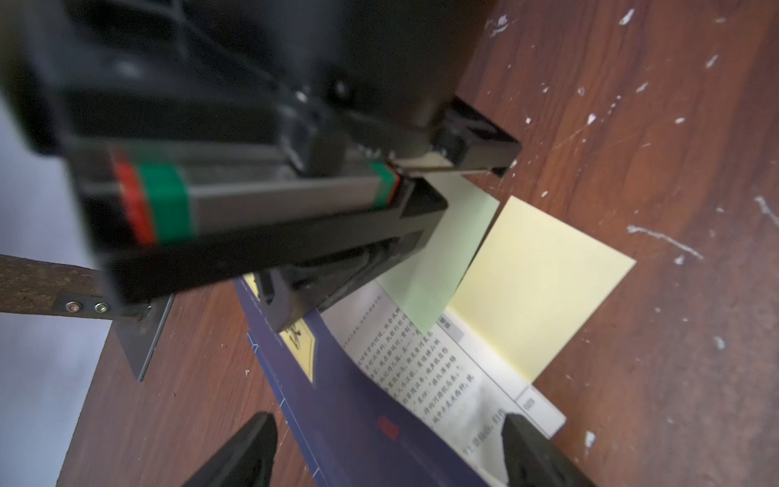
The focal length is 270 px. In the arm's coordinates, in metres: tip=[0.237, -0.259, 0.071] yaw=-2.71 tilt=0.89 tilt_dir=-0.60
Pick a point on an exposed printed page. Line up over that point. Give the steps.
Exposed printed page: at (421, 362)
Going straight down, the gripper lands at: (448, 382)
Gap right in the image ≈ -0.015 m
Gap up in the image ≈ 0.009 m
Image right, in the arm's axes = (cos(yaw), sin(yaw)) = (cos(-2.71), sin(-2.71)) = (-0.908, -0.418)
Image up, in the arm's axes = (-sin(yaw), cos(yaw)) = (0.418, -0.908)
Move = gap right × image right + gap up × image up = -0.015 × (-0.908, -0.418) + 0.009 × (0.418, -0.908) = (0.017, -0.002) m
New position = tip + move = (0.237, -0.259) + (0.017, -0.002) = (0.254, -0.261) m
Distance to move = √(0.017² + (-0.002)²) = 0.017 m
Lined up already (within 0.02 m)? 0.017 < 0.02, so yes
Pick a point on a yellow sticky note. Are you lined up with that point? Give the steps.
Yellow sticky note: at (536, 287)
Going straight down, the gripper lands at: (448, 382)
Gap right in the image ≈ 0.046 m
Gap up in the image ≈ 0.043 m
Image right, in the arm's axes = (cos(yaw), sin(yaw)) = (cos(-2.71), sin(-2.71)) = (-0.908, -0.418)
Image up, in the arm's axes = (-sin(yaw), cos(yaw)) = (0.418, -0.908)
Move = gap right × image right + gap up × image up = 0.046 × (-0.908, -0.418) + 0.043 × (0.418, -0.908) = (-0.024, -0.058) m
New position = tip + move = (0.237, -0.259) + (-0.024, -0.058) = (0.213, -0.317) m
Distance to move = √((-0.024)² + (-0.058)²) = 0.063 m
Lined up (within 0.02 m)? 0.063 ≥ 0.02, so no
